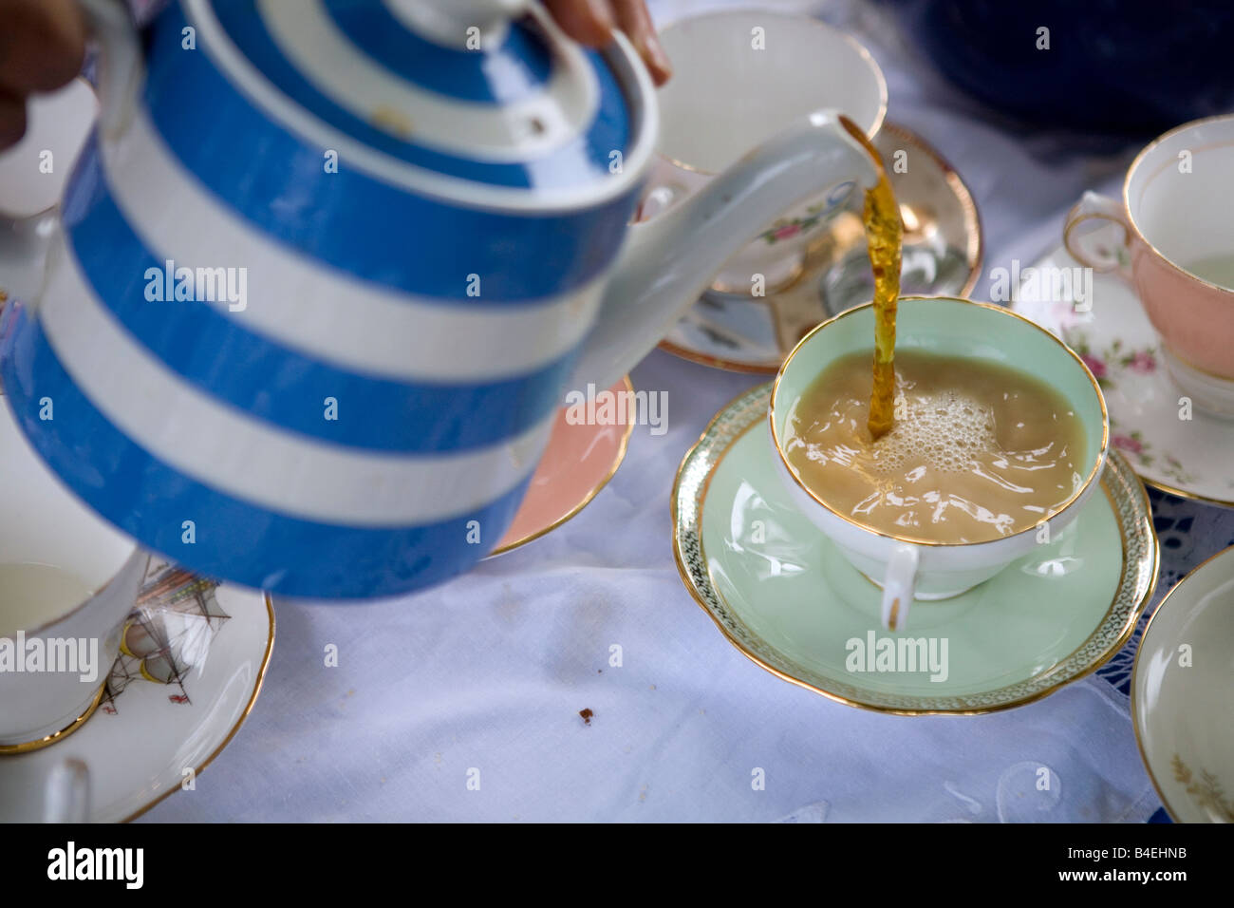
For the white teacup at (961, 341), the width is 9.4 cm.
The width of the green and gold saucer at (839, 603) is 13.0 cm.
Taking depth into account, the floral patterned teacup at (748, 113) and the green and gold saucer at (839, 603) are 21.0 cm apart.
